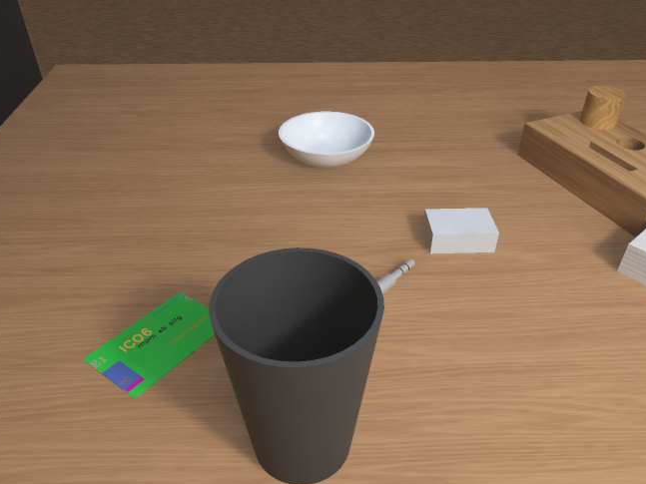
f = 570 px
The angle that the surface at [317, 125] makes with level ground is 56°.
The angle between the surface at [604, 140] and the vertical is 90°.
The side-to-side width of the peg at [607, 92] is 35 mm.
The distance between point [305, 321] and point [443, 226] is 199 mm.
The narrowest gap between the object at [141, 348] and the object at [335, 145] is 196 mm.
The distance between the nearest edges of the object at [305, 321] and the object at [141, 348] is 74 mm.
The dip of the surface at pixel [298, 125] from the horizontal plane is 64°.
